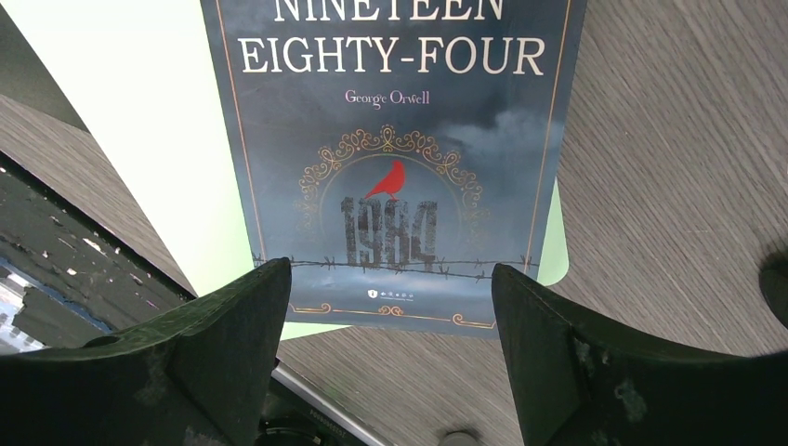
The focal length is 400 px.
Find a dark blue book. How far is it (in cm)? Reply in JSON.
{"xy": [395, 98], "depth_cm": 16.6}
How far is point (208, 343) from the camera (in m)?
0.09
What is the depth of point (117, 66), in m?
0.18
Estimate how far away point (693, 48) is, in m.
0.17
